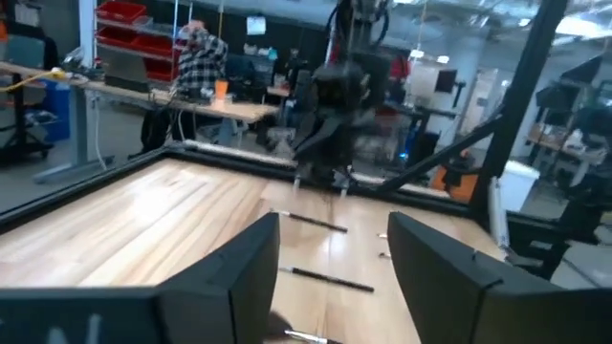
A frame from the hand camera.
In this image, the depth of the point at <531, 53> is roughly 23.3 inches.
In this image, the depth of the point at <435, 246> is roughly 3.1 inches.
In this image, the depth of the point at <285, 204> is roughly 23.0 inches.
